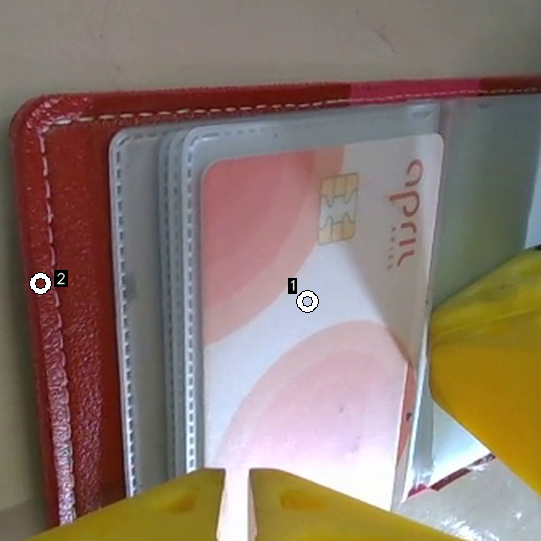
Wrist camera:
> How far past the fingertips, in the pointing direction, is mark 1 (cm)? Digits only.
2.4
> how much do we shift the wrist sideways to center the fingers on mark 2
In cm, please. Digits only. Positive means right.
-2.5
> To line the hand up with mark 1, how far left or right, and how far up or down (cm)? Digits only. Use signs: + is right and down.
[1.2, -2.1]
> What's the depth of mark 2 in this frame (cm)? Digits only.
8.1
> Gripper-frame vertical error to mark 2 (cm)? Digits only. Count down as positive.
-3.5
